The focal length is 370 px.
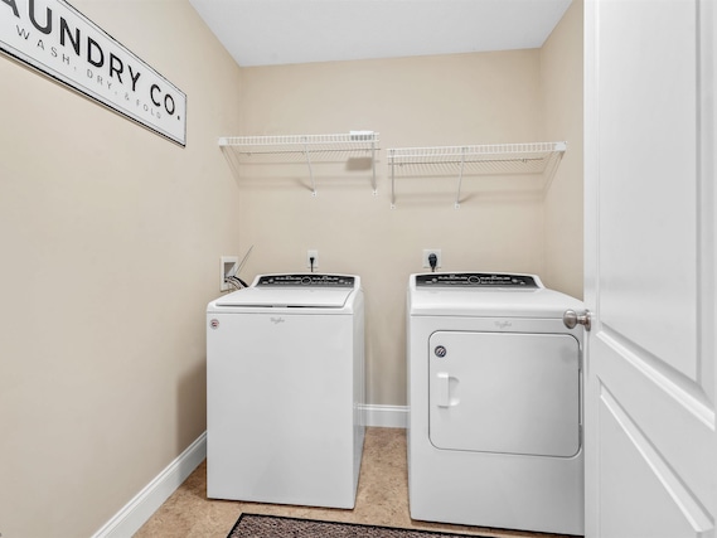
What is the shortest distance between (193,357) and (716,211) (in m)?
2.03

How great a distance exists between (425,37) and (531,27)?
0.58m

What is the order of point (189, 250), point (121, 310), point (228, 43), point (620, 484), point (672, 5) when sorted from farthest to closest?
point (228, 43) > point (189, 250) > point (121, 310) > point (620, 484) > point (672, 5)

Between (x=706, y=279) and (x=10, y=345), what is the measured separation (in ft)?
5.02

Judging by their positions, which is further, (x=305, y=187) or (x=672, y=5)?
(x=305, y=187)

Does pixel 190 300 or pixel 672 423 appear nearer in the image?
pixel 672 423

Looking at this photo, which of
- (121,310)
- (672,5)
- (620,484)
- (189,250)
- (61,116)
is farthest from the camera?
(189,250)

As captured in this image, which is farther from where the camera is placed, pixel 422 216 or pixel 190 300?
pixel 422 216

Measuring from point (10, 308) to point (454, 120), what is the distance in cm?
231

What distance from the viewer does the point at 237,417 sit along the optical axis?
5.39 feet

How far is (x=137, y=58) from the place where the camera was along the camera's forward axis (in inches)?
58.0

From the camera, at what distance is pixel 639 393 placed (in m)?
0.72

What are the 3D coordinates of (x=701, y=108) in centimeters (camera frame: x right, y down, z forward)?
(48, -22, 53)

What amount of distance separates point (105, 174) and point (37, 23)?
1.51ft

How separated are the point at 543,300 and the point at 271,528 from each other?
1480 mm

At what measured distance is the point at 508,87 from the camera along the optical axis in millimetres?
2327

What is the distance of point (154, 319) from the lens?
161 centimetres

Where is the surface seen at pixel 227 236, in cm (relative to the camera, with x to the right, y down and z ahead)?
(-82, -21, 231)

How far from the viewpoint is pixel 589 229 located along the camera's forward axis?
1.01 metres

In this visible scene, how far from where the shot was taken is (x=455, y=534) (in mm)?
1504

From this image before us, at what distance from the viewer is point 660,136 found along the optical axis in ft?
2.07

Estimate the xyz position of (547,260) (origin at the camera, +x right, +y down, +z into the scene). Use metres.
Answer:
(1.13, -0.05, 2.27)

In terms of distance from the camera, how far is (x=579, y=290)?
6.06 ft
